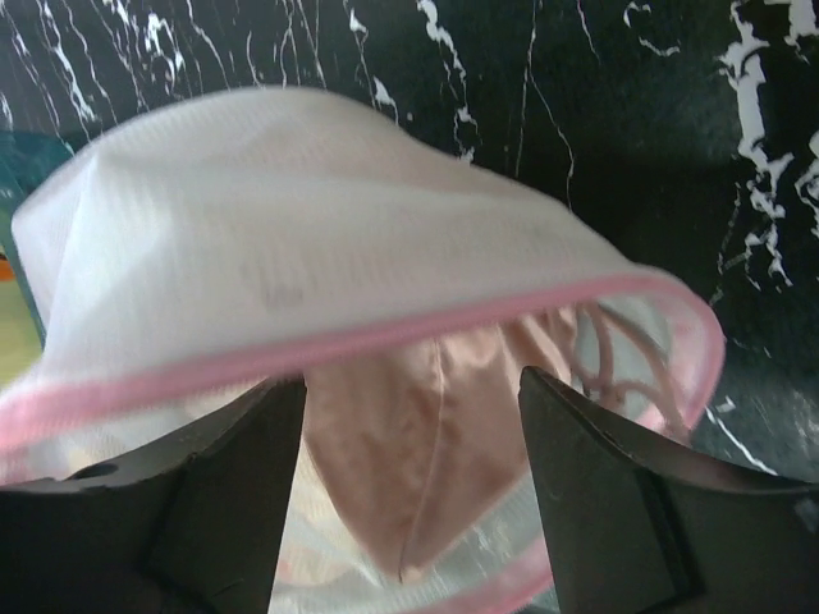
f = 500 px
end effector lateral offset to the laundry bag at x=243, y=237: 3.7 centimeters left
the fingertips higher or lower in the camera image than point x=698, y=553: higher
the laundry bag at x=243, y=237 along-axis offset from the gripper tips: 0.6 centimeters
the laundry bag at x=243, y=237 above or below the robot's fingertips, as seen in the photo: above
